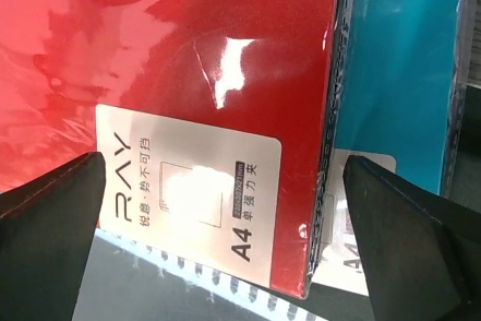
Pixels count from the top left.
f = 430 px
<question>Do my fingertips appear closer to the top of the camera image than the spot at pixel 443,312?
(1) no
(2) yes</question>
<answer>2</answer>
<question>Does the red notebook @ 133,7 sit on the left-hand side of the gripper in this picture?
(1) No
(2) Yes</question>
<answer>2</answer>
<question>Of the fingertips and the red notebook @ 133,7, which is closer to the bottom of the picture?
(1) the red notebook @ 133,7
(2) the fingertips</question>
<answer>2</answer>
